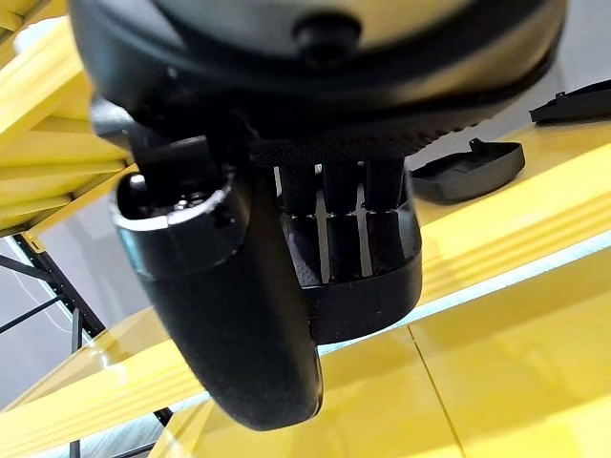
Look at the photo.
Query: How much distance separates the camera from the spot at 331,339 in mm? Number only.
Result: 100
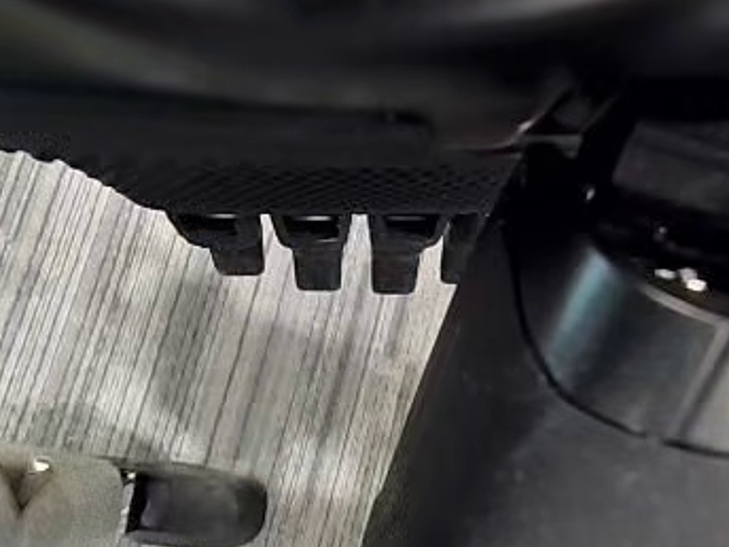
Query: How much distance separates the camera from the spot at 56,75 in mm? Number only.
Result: 64
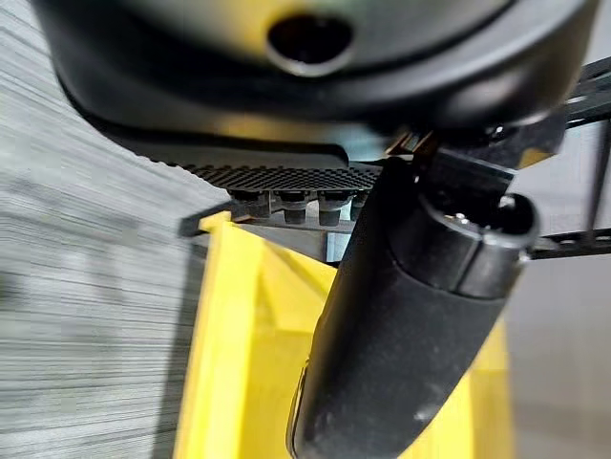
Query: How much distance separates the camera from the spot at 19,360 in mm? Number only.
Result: 490
